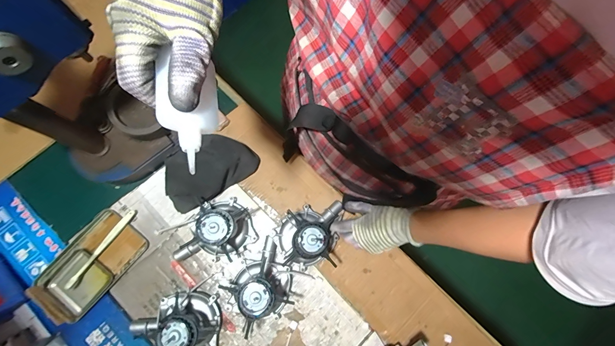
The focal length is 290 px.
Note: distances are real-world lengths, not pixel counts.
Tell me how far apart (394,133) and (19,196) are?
0.763 meters

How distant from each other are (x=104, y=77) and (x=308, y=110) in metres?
0.583

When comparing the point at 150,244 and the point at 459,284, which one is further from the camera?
the point at 459,284

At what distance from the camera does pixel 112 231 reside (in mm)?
572

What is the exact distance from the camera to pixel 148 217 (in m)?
0.604

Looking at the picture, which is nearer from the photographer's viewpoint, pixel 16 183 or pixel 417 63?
pixel 417 63

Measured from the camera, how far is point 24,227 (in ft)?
1.927

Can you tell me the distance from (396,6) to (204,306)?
57.6 centimetres

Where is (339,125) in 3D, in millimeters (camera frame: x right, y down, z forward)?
(38, -56, 345)

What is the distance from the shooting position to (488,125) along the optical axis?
162 millimetres

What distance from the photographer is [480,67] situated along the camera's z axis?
5.92 inches

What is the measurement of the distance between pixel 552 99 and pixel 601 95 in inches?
0.62

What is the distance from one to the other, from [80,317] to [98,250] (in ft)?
0.417

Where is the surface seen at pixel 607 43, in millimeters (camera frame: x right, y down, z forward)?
(118, -51, 114)

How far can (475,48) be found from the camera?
0.488ft

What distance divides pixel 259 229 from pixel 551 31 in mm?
557

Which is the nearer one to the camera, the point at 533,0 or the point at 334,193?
the point at 533,0

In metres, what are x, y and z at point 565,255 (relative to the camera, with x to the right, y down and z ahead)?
(0.230, 0.073, 0.259)

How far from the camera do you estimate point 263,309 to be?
0.491 metres

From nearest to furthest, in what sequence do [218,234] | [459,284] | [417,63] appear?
1. [417,63]
2. [218,234]
3. [459,284]

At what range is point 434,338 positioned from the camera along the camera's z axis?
58.1 cm

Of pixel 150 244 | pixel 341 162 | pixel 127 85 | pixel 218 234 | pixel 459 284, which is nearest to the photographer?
pixel 127 85

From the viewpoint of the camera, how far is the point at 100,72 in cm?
65.7
